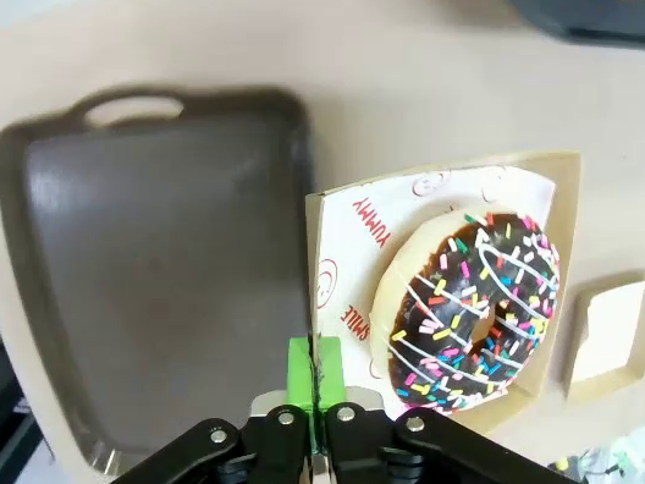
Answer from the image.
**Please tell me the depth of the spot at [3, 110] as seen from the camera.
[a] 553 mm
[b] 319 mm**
b

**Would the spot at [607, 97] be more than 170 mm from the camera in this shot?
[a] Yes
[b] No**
a

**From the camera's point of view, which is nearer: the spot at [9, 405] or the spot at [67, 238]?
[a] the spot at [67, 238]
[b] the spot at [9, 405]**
a

